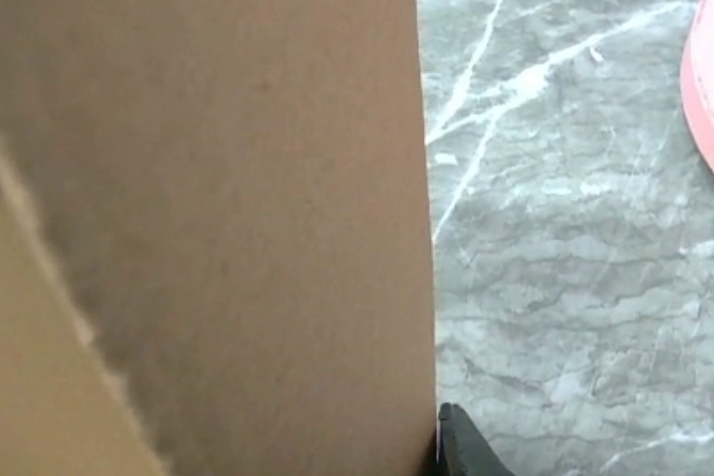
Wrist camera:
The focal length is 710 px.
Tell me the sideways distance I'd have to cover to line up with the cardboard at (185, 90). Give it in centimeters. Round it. 1 to the left
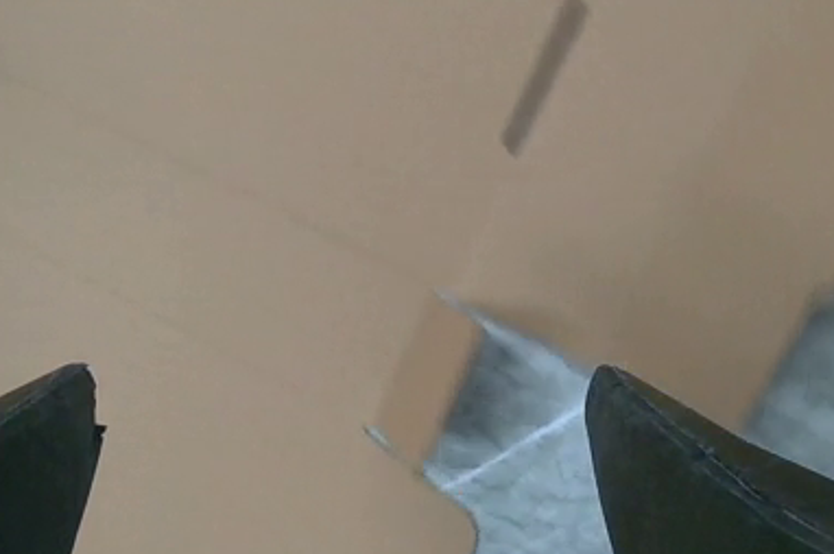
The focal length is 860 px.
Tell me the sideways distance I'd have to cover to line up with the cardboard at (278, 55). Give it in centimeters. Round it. 3 to the left
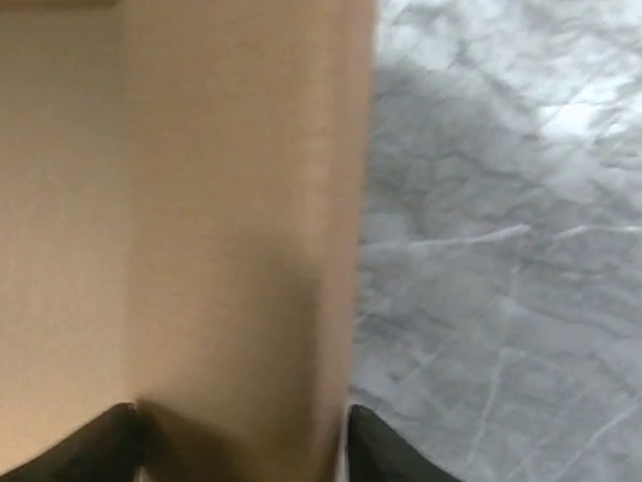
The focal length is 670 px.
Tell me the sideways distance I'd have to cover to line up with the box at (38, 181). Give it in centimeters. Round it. 6 to the left
